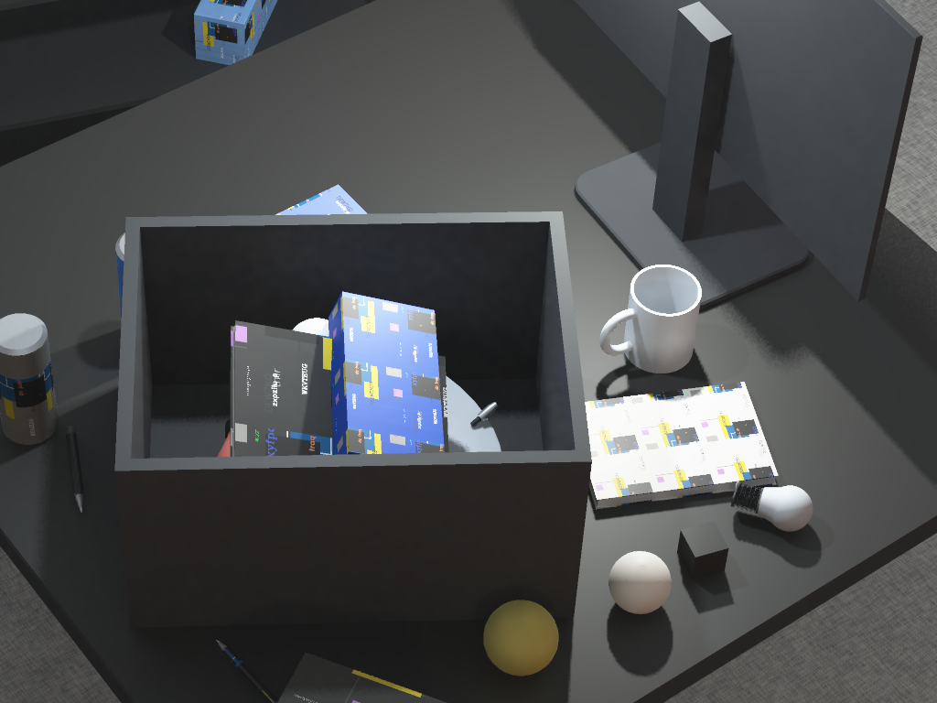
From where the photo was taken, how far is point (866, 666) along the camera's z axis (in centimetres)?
313.8

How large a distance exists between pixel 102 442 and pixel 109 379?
0.264 feet

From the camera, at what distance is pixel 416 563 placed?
2.266 meters

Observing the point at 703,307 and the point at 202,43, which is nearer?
the point at 703,307

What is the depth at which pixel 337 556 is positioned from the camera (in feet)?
7.388

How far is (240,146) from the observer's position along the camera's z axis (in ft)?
8.982

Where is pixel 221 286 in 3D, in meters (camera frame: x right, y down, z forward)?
(-0.230, -0.060, 2.406)

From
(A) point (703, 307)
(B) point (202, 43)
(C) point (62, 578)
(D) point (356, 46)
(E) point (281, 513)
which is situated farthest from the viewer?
(B) point (202, 43)

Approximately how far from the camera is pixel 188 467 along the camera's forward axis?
84.84 inches

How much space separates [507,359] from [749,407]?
24.0 centimetres

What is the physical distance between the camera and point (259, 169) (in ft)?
8.908

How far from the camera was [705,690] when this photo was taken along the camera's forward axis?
310.5cm

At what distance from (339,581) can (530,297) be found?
347 mm

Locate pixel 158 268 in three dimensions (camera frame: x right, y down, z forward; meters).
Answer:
(-0.286, -0.077, 2.383)

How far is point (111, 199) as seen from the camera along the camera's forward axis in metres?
2.677

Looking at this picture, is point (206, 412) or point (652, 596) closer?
point (652, 596)

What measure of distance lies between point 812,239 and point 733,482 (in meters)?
0.248

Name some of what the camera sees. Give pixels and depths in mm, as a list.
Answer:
- mug [658, 319]: 2487 mm
- monitor [772, 122]: 2460 mm
